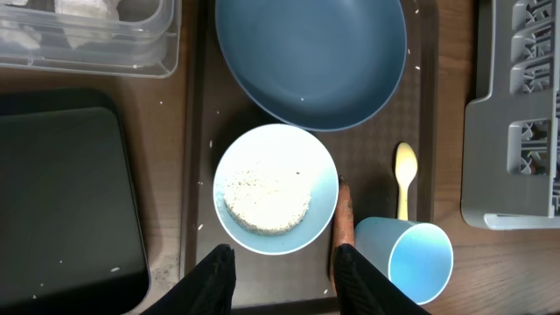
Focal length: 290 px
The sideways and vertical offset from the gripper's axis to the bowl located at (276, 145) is 5 millimetres left and 44 millimetres down.
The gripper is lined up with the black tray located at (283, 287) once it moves 1 millimetre right and 191 millimetres down.
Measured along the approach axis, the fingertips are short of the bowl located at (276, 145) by 195 millimetres.
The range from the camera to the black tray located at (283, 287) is 310 millimetres.
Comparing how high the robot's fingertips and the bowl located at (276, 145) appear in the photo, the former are lower.
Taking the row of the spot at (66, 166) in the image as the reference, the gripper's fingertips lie below it.
